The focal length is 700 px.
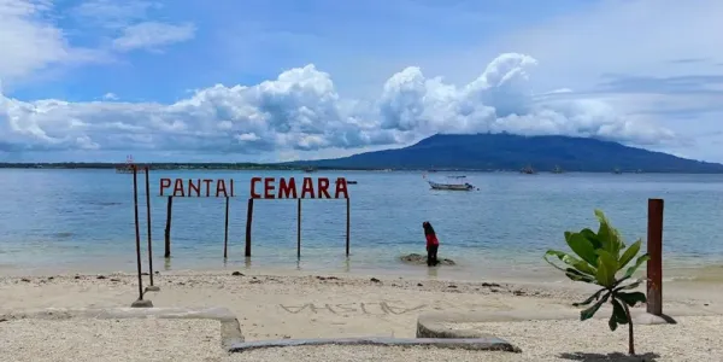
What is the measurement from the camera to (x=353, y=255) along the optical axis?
76.2ft

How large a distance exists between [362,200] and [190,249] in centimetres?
4136

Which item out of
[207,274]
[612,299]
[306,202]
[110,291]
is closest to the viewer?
[612,299]

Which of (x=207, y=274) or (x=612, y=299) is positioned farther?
(x=207, y=274)

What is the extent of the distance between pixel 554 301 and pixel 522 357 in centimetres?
691

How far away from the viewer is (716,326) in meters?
8.23

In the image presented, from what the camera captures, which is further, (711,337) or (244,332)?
(244,332)

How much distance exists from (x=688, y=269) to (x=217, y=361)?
16946mm

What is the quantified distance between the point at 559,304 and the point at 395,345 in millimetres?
6547

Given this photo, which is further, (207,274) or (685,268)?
(685,268)

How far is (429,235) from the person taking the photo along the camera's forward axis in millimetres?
19500

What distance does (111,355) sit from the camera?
6.80 meters

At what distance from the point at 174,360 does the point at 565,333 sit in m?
4.16

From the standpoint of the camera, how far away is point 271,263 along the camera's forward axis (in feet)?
68.1

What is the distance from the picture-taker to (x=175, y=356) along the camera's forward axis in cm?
673

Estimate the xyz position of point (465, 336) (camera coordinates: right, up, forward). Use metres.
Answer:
(1.09, -1.62, 7.36)

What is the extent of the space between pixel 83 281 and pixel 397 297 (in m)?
6.99

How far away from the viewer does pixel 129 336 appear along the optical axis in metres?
7.54

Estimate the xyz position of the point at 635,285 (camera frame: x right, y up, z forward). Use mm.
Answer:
(2529, -962, 6480)

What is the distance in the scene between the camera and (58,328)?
25.8 feet

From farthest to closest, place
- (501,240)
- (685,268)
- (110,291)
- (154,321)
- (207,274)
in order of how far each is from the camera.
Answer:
(501,240)
(685,268)
(207,274)
(110,291)
(154,321)

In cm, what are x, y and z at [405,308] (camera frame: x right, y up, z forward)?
(73, -212, 1173)

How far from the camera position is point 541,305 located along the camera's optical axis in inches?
491
